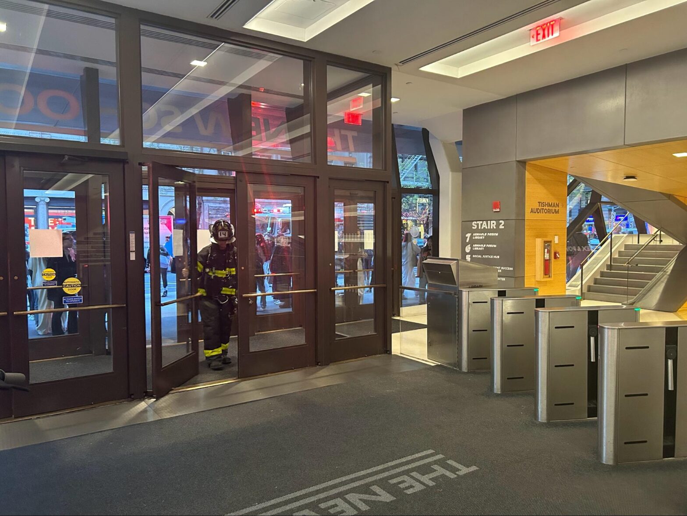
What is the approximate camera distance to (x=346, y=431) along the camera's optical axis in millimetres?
3838

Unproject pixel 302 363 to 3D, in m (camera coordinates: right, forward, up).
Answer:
(-0.48, 5.79, -1.23)

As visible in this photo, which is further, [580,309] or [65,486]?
[580,309]

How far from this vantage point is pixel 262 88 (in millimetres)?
5516

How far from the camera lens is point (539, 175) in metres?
7.71

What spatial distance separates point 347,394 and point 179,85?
350 cm

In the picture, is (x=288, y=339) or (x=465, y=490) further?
(x=288, y=339)

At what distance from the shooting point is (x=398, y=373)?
5.49m

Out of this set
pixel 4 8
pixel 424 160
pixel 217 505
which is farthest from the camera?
pixel 424 160

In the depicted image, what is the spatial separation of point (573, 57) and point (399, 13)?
7.85ft

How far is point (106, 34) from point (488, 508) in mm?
4887

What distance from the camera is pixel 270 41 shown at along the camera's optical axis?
17.8 ft

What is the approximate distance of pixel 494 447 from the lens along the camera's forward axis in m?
3.53

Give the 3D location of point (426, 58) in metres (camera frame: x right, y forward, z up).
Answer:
(0.99, 5.95, 2.38)

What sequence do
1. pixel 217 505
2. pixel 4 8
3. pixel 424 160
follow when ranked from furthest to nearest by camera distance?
pixel 424 160 > pixel 4 8 > pixel 217 505

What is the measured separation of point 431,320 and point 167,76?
4.03m

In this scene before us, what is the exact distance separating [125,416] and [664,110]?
254 inches

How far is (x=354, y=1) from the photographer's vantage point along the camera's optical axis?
15.3ft

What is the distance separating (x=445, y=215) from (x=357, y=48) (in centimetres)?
525

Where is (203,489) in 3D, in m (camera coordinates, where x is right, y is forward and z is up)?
(-0.83, 2.96, -1.38)

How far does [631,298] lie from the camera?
1163 cm

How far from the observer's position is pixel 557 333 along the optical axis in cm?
404

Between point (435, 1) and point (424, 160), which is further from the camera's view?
point (424, 160)
